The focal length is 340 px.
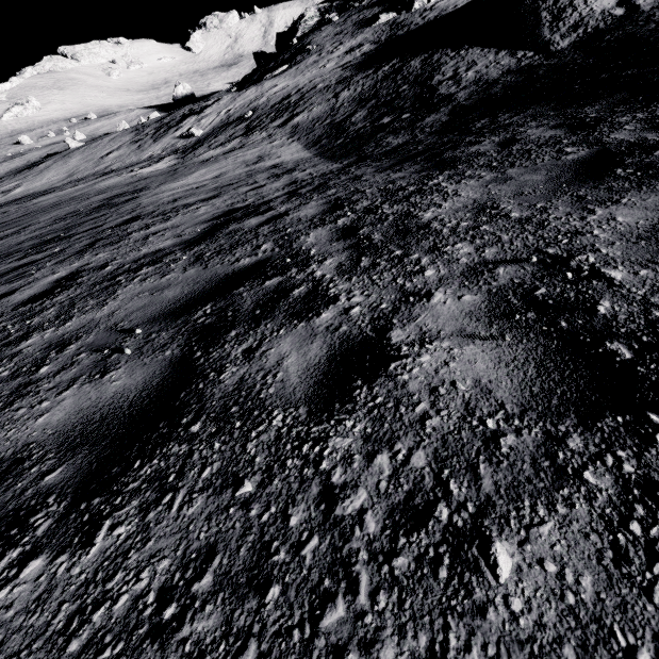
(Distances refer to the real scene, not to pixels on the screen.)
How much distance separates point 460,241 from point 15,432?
132 inches

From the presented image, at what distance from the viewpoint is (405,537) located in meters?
1.04

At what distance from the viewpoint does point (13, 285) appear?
17.6ft

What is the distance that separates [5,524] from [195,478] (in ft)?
2.82

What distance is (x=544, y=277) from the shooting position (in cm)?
207

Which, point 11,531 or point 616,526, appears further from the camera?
point 11,531

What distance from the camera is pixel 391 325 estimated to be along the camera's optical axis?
2037 mm

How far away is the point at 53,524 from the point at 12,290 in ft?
17.6

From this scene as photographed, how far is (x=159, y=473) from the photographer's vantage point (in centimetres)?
151

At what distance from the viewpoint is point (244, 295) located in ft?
9.76

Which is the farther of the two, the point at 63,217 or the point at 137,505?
the point at 63,217

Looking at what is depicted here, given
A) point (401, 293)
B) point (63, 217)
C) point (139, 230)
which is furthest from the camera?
point (63, 217)

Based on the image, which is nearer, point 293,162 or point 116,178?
point 293,162

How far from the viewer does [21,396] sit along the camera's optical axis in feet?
7.86

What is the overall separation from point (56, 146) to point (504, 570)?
227 feet

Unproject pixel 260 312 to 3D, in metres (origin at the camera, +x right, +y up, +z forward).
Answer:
(-0.53, 0.13, 2.62)

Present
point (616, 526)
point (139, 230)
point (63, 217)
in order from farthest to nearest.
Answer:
point (63, 217) → point (139, 230) → point (616, 526)

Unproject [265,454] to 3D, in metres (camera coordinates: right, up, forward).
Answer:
(-0.27, -0.53, 1.45)

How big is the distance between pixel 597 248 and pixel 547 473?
1.81 meters

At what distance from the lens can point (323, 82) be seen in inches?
912

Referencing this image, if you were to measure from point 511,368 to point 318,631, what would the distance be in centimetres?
121

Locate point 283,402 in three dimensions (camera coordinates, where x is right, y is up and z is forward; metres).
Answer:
(-0.23, -0.37, 1.69)

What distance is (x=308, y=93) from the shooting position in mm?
22412
